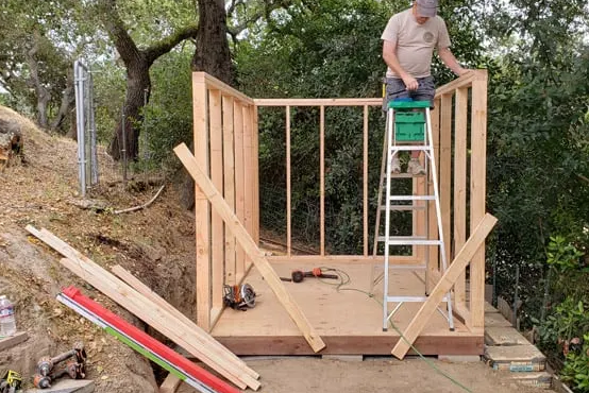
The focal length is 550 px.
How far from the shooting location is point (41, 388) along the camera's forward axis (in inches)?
116

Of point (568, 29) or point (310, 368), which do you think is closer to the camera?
point (310, 368)

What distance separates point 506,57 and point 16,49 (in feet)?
47.8

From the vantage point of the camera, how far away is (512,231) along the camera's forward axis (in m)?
5.68

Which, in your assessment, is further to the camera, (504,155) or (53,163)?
(53,163)

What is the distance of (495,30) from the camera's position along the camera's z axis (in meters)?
4.39

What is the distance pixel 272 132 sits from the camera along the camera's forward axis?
819 centimetres

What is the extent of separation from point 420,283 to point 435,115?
1684mm

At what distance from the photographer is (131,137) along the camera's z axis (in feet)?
31.0

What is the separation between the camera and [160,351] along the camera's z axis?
3536mm

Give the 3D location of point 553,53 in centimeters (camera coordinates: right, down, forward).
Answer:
(197, -109, 409)

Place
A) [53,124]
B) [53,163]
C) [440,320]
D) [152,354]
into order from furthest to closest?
[53,124] → [53,163] → [440,320] → [152,354]

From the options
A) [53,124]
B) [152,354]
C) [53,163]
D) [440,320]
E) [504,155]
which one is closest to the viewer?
[152,354]

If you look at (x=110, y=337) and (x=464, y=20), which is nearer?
(x=110, y=337)

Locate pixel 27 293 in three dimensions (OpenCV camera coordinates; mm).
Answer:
(-1677, 611, 3492)

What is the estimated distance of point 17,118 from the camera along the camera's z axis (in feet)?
30.9

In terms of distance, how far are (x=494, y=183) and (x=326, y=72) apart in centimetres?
276

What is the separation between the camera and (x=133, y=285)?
432 centimetres

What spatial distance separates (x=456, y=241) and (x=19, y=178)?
15.1ft

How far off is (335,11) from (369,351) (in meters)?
5.49

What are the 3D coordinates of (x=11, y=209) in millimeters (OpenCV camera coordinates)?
(-2431, 114, 4776)

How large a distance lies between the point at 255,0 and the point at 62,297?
8354 millimetres

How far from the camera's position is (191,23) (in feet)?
33.3
